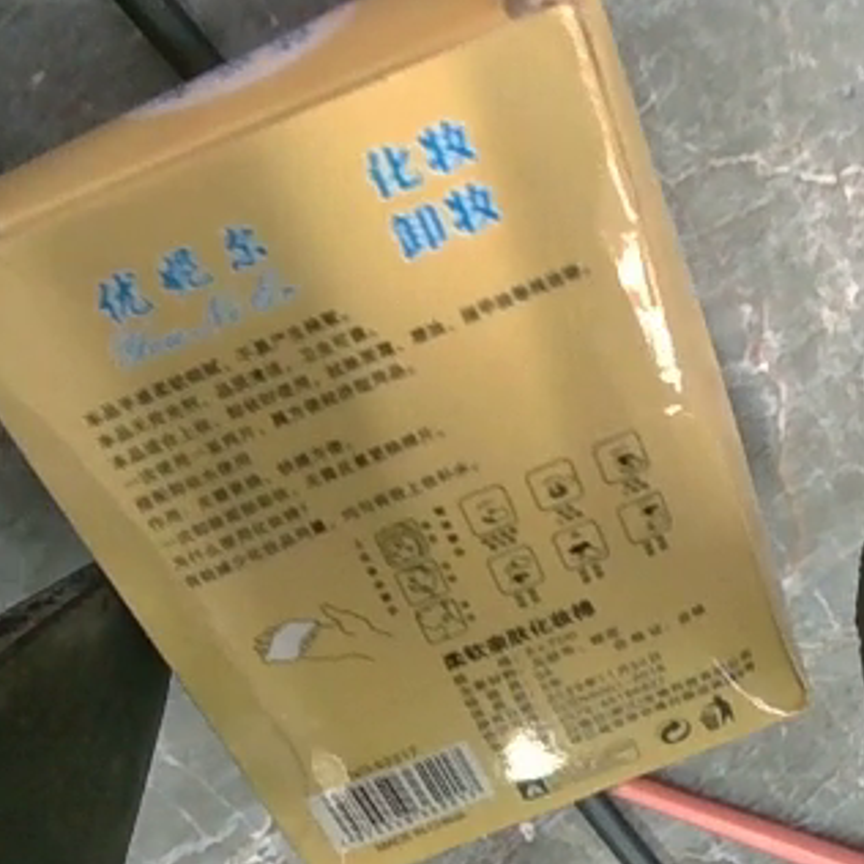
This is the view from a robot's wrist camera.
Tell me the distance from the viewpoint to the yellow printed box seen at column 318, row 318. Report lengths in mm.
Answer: The yellow printed box seen at column 318, row 318 sits about 109 mm away.
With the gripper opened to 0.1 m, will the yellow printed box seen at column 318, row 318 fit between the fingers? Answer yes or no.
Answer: Yes
